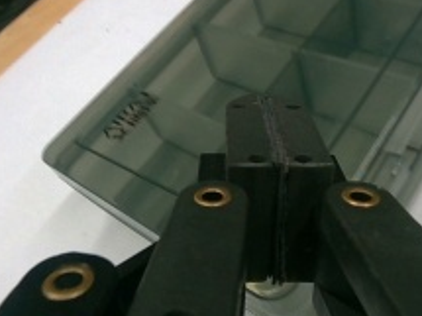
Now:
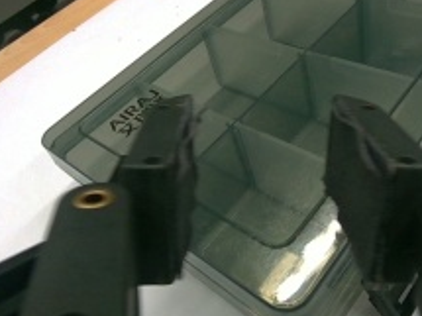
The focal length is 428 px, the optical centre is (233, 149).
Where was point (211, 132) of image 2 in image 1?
[212, 142]
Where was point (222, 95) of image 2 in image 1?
[218, 88]
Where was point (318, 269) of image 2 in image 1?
hidden
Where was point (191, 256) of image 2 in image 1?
hidden
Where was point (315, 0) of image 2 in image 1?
out of view
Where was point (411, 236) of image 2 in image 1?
on the gripper
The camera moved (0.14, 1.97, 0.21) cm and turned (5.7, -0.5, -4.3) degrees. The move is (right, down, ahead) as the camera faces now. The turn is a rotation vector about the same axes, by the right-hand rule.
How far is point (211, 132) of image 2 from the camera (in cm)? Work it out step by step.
Match in image 1: (212, 142)
Lens distortion: small
With the camera's turn undone = (212, 142) rotated by (-5.7, 0.5, 4.3) degrees = (215, 183)
Parallax in y = 183 - 132 = 51 px
Pixels from centre = 183 - 149 = 34 px
Depth = (focal length · move down - pixels from centre · move ahead) / parallax = (428 · 1.97 - 34 · 0.21) / 51 = (843.16 - 7.14) / 51 = 836.02 / 51 = 16.4 cm
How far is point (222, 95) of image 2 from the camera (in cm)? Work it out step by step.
Match in image 1: (218, 88)
Lens distortion: small
With the camera's turn undone = (218, 88) rotated by (-5.7, 0.5, 4.3) degrees = (225, 130)
Parallax in y = 130 - 95 = 35 px
Pixels from centre = 130 - 149 = -19 px
Depth = (focal length · move down - pixels from centre · move ahead) / parallax = (428 · 1.97 - (-19) · 0.21) / 35 = (843.16 - (-3.99)) / 35 = 847.15 / 35 = 24.2 cm
